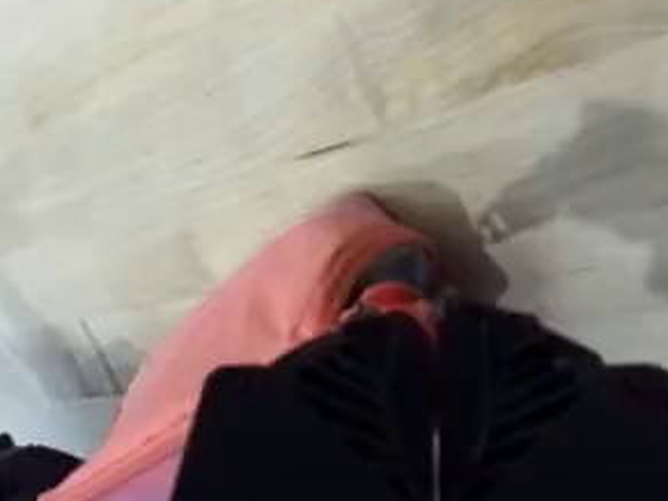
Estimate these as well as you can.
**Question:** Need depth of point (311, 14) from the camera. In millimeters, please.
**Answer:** 288mm

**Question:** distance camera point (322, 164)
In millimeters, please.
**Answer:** 311mm

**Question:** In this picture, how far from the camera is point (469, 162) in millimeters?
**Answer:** 269mm

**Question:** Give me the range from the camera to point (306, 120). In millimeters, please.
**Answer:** 307mm

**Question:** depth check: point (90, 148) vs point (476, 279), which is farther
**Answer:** point (90, 148)

